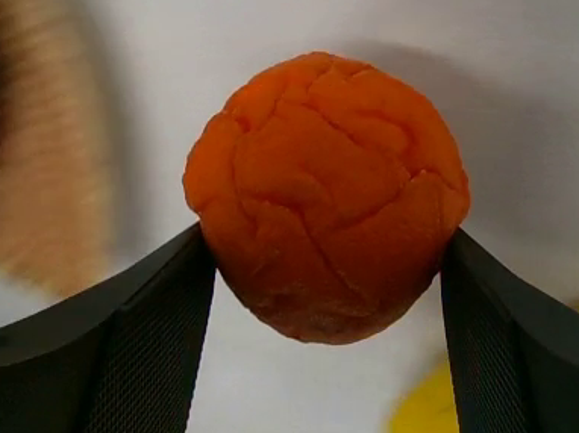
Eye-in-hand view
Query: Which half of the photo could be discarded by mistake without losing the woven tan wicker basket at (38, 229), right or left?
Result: Right.
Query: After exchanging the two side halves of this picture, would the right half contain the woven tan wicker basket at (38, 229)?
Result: Yes.
